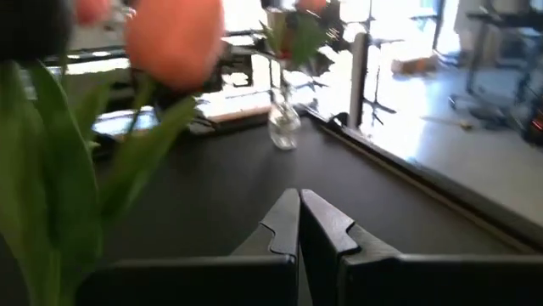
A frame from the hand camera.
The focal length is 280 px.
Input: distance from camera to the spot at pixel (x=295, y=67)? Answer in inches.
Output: 23.1
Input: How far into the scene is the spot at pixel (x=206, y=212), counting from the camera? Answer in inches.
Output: 18.3
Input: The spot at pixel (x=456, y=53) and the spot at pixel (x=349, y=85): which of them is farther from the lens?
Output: spot at pixel (x=456, y=53)
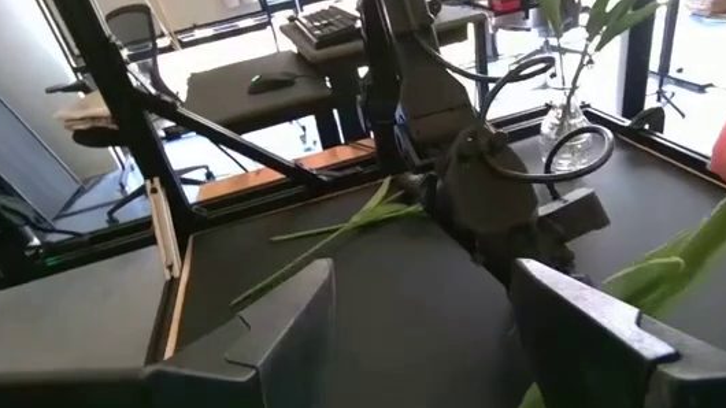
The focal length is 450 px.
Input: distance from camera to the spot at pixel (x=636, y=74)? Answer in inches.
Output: 92.5
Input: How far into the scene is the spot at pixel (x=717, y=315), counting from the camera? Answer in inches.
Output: 15.5
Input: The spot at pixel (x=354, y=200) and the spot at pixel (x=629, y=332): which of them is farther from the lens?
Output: spot at pixel (x=354, y=200)
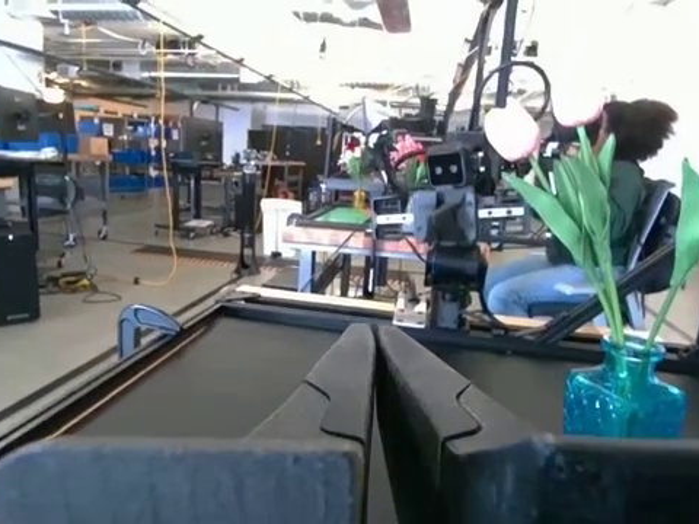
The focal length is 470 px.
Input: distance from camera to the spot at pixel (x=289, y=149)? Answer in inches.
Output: 208.5
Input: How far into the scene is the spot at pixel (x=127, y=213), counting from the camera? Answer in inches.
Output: 213.7
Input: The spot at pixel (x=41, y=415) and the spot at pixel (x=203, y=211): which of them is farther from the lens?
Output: spot at pixel (x=203, y=211)
